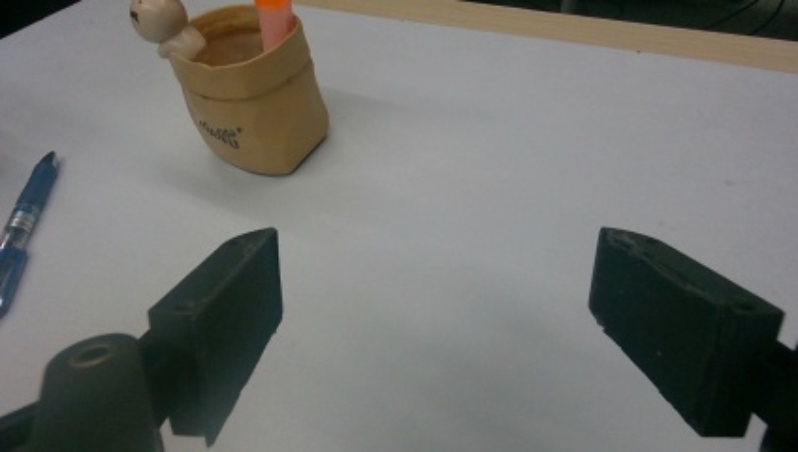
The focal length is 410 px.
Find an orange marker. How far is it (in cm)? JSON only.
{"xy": [275, 21], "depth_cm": 20.7}
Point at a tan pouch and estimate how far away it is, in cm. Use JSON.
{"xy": [253, 100], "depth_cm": 21.4}
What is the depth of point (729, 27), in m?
1.42
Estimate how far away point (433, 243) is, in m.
0.21
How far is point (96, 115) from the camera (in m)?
0.32
